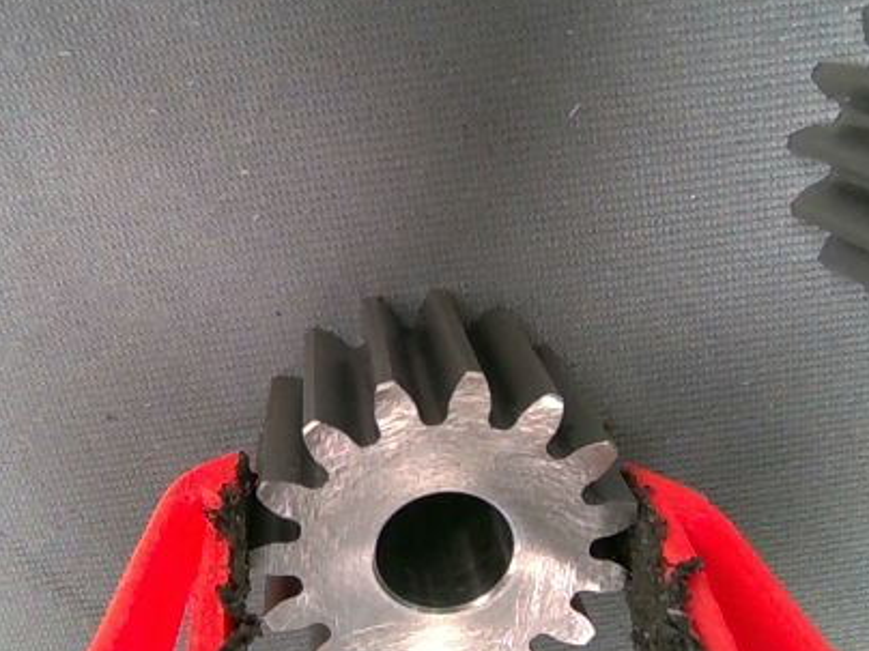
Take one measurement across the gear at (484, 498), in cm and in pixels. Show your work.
True size ≈ 3.8 cm
Edges: (257, 490), (633, 504)
Apparent size = √((633 − 257)² + (504 − 490)²) = 376 px
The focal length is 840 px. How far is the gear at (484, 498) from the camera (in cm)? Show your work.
Depth = focal length × true size / apparent size = 840 × 3.8 / 376 = 8.5 cm
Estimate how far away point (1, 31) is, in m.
0.092
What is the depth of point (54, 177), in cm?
9.8
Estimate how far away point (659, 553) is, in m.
0.080
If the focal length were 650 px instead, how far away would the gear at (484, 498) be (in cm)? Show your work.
Depth = focal length × true size / apparent size = 650 × 3.8 / 376 = 6.6 cm
